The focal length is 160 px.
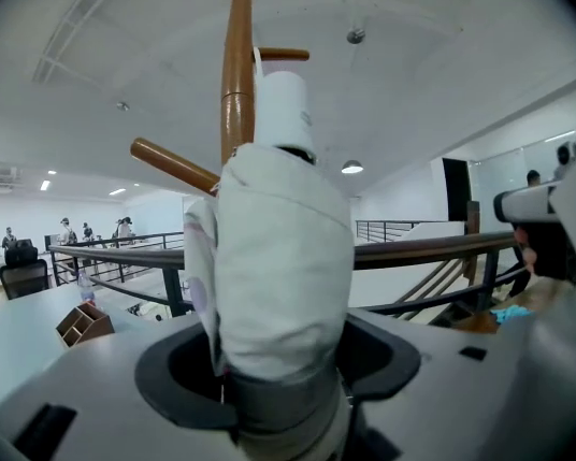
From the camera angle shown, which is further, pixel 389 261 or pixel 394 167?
pixel 394 167

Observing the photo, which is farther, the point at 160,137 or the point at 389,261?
the point at 160,137

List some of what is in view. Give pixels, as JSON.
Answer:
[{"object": "white umbrella", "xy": [283, 267]}, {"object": "brown rack", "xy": [236, 72]}]

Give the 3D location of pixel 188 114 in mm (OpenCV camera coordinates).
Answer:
(-2047, -2435, 2610)

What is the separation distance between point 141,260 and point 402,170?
16.582 feet

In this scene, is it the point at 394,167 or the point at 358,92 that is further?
the point at 394,167

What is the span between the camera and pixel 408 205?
3692 mm

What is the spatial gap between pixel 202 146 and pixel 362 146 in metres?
4.572

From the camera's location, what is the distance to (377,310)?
0.508m

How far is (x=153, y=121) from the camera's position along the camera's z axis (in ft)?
8.073

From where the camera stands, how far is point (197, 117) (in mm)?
2770

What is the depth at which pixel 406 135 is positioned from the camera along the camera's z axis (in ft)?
9.104

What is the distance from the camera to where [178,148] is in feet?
11.654

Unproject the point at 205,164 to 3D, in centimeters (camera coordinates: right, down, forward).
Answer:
(-262.8, -212.0, 464.6)

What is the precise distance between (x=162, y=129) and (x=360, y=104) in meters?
4.403

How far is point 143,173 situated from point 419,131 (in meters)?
6.008

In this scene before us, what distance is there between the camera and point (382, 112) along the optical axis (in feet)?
9.294

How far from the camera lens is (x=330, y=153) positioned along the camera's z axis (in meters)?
4.765
